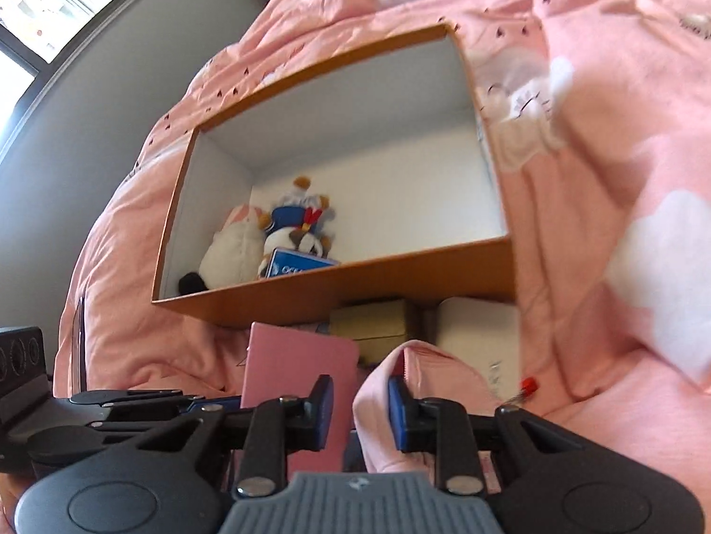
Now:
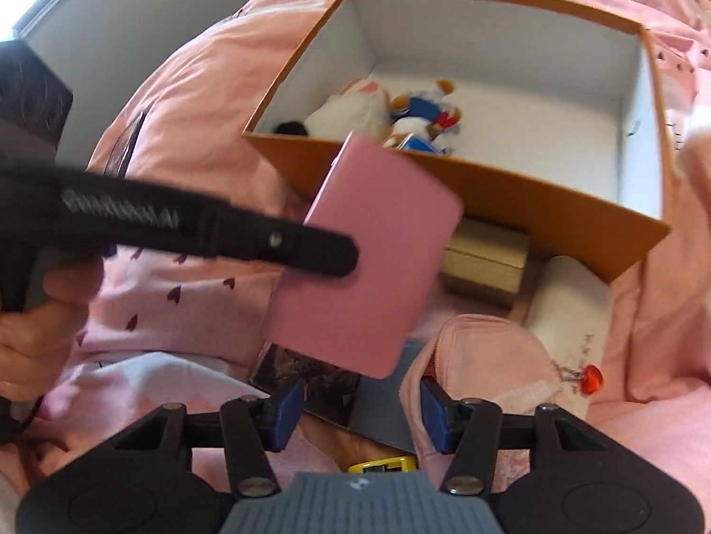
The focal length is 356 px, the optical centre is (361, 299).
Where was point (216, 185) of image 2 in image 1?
[155, 344]
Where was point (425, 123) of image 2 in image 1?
[288, 232]
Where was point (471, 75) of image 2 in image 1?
[333, 152]
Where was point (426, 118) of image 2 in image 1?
[289, 225]
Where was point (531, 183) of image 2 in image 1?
[362, 266]
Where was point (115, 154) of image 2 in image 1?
[75, 337]
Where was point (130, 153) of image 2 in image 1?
[83, 336]
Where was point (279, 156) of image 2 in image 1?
[187, 309]
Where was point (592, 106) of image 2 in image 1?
[450, 124]
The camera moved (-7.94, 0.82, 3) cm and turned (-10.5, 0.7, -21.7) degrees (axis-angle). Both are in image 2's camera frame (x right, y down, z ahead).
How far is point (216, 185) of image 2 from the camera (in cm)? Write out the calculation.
Same point in image 1: (155, 344)
Lens distortion: too large to triangulate
Estimated depth ≈ 28.3 cm
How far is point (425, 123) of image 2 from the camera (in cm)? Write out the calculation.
Same point in image 1: (288, 232)
Lens distortion: too large to triangulate
Estimated depth ≈ 25.1 cm
